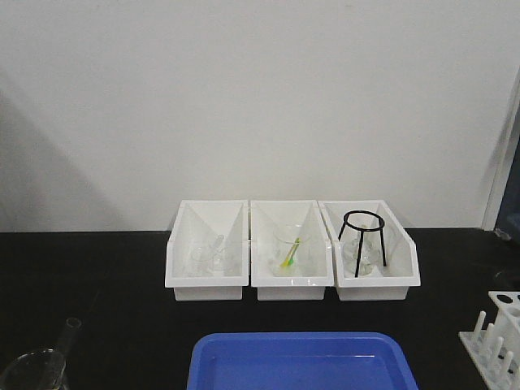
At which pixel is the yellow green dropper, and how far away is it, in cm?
(288, 262), 86.0 cm
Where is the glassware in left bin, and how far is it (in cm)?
(211, 261), 88.0 cm
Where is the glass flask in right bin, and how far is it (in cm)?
(371, 266), 87.1 cm
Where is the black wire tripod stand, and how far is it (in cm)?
(346, 224), 92.9 cm
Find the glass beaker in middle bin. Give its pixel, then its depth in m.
(289, 244), 0.943 m
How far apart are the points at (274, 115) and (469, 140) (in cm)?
46.5
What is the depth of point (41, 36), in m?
0.827
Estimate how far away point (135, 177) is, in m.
0.960
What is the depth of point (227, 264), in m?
0.889
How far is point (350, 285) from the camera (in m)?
0.747
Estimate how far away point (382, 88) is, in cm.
89.3
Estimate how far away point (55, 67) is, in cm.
85.3
